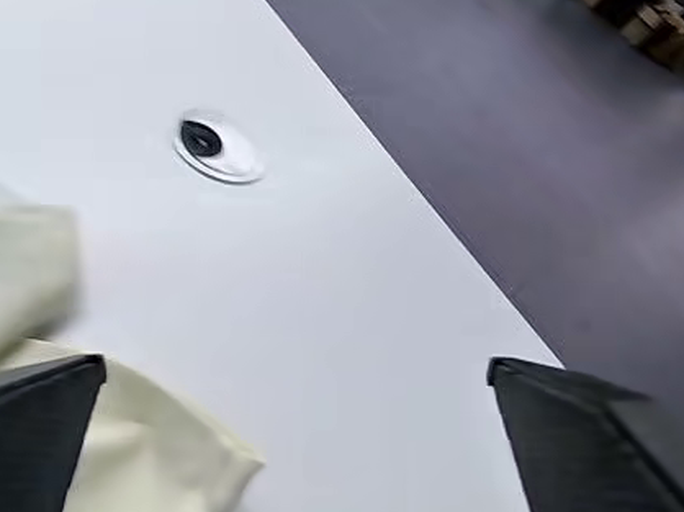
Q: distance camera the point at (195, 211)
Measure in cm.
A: 26 cm
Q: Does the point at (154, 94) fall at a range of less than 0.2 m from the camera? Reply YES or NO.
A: NO
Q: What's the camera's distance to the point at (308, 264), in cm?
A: 28 cm
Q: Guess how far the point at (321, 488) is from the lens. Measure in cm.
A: 20 cm
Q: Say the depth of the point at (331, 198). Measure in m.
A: 0.32 m
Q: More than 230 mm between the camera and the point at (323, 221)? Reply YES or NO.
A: YES
